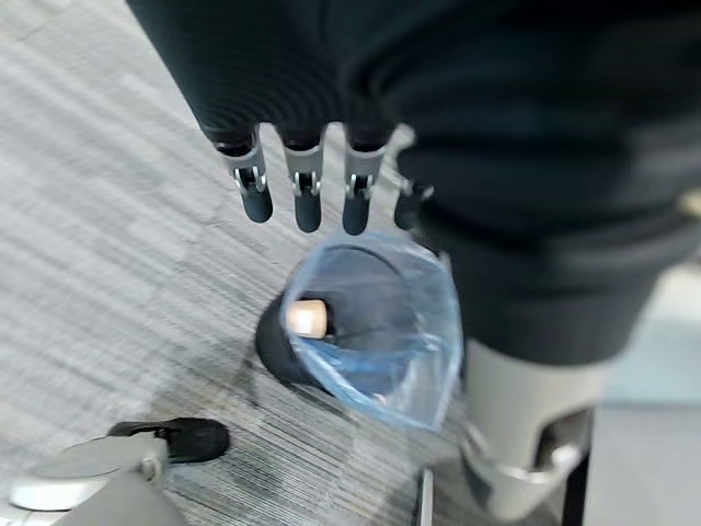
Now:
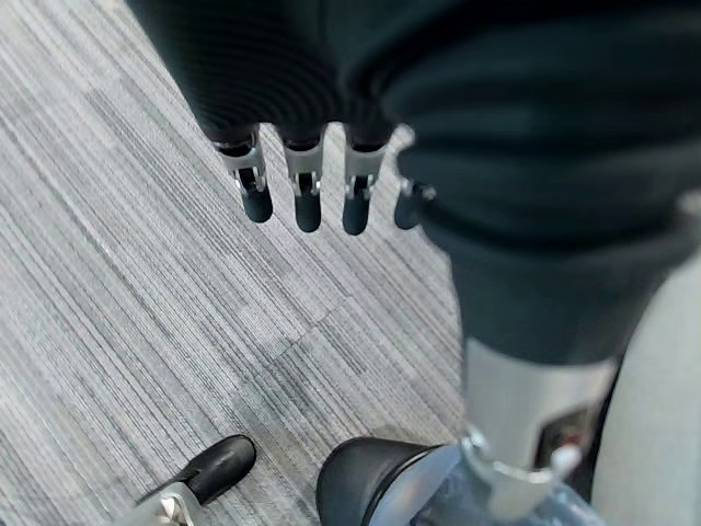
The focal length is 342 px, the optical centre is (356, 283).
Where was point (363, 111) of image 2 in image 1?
on the gripper
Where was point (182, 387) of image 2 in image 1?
[103, 311]
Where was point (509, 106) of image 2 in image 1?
on the gripper
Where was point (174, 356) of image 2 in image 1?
[82, 285]
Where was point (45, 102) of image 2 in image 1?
out of view
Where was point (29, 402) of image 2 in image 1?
out of view
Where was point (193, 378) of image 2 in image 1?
[111, 301]
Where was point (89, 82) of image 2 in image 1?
out of view
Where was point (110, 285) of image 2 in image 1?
out of view
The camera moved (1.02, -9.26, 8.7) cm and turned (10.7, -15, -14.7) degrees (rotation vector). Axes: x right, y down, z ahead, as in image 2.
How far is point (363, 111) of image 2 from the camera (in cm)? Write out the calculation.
Match in image 1: it moves with the camera, so can't triangulate
Depth by eye ≈ 7.9 cm
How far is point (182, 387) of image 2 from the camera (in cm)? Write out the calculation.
Match in image 1: (103, 311)
Lens distortion: small
Without the rotation = (103, 311) rotated by (-10.7, 15, 14.7) degrees = (212, 321)
Shift in y = 321 - 387 = -66 px
Pixels from centre = 321 - 283 = 38 px
Depth = (focal length × move down - pixels from centre × move ahead) / shift = (342 × (-9.26) - 38 × 8.7) / (-66) = (-3166.92 - 330.6) / (-66) = -3497.52 / (-66) = 53.0 cm
